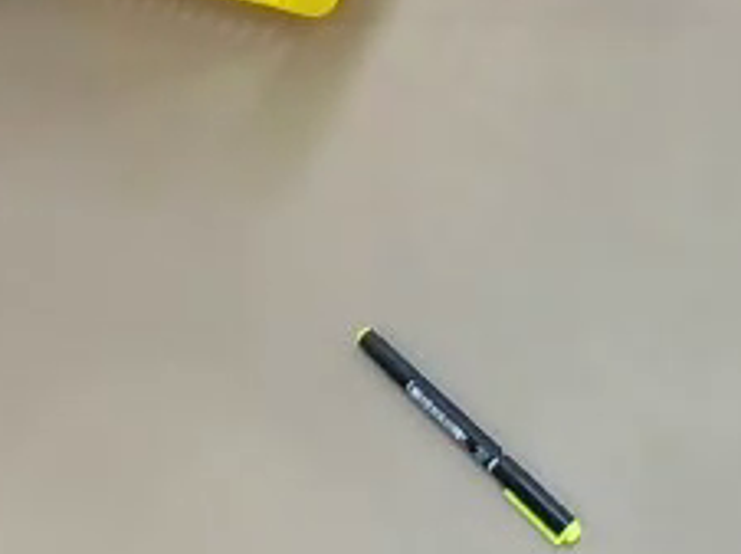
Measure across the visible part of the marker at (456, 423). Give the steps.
Real span: about 13.4 cm
Opposite edges: (362, 329), (573, 540)
Apparent span = sqrt((573 - 362)^2 + (540 - 329)^2) = 298 px
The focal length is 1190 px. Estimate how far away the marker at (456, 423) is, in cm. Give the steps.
Distance = focal length * real span / apparent span = 1190 * 13.4 / 298 = 53.5 cm
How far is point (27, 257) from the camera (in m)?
0.575
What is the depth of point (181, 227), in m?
0.575
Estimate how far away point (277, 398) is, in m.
0.534
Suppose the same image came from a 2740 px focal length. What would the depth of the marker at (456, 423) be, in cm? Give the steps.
Distance = focal length * real span / apparent span = 2740 * 13.4 / 298 = 123.2 cm
